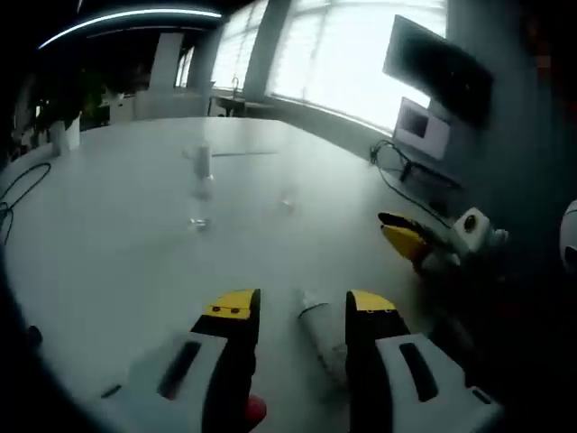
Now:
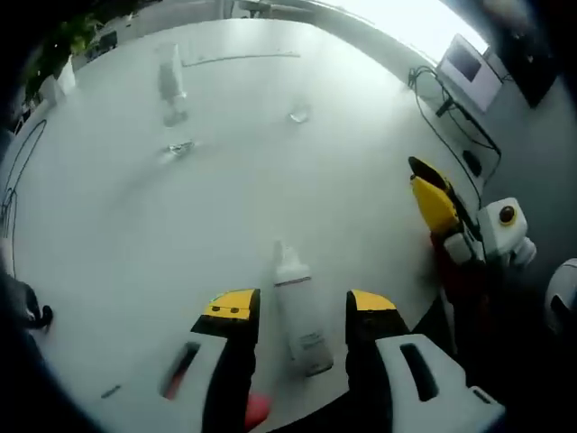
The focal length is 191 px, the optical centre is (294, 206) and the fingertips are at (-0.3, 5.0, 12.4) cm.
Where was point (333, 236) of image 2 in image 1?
[334, 282]
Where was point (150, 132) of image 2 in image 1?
[166, 204]
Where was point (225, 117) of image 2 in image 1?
[232, 203]
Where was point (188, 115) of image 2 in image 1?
[211, 197]
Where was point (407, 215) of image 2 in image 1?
[390, 259]
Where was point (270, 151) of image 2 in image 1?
[271, 227]
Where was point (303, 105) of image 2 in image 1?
[290, 191]
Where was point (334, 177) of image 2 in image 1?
[325, 241]
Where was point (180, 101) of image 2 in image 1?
[208, 183]
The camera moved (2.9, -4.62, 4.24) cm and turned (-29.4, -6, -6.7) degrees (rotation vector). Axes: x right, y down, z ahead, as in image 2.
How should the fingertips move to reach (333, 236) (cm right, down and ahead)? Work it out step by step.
Same point in image 1: (334, 282)
Lens distortion: too large to triangulate
Depth ≈ 18.5 cm
Right of the camera ≈ 3.9 cm
Down from the camera ≈ 3.0 cm
From the fingertips = (right, down, depth) - fingertips = (3.9, 3.0, 18.5) - (-0.3, 5.0, 12.4) = (4.2, -2.0, 6.1) cm
Between the fingers? no
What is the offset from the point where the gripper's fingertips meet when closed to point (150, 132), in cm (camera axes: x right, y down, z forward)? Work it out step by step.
Same point in image 1: (166, 204)
Lens distortion: too large to triangulate
Depth ≈ 18.5 cm
Right of the camera ≈ -19.2 cm
Down from the camera ≈ -9.9 cm
From the fingertips = (right, down, depth) - fingertips = (-19.2, -9.9, 18.5) - (-0.3, 5.0, 12.4) = (-18.9, -14.9, 6.1) cm
Between the fingers? no
